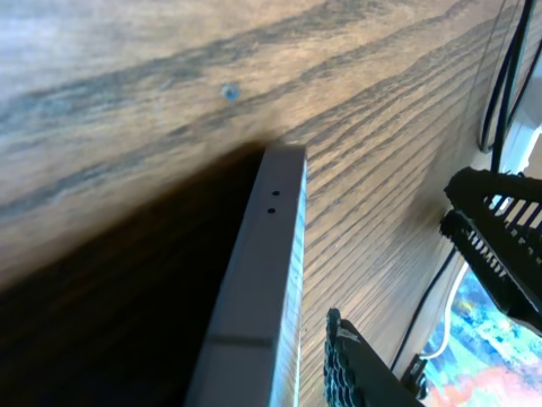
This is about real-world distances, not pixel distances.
[INFO] Euclidean distance pixel (418, 32) to pixel (462, 250): 200 mm
[INFO] closest to lens, pixel (462, 250) or pixel (496, 373): Pixel (462, 250)
[INFO] closer to camera (pixel (239, 254) vs pixel (367, 334)): Pixel (239, 254)
[INFO] excess range of pixel (400, 375) relative to pixel (418, 32): 403 mm
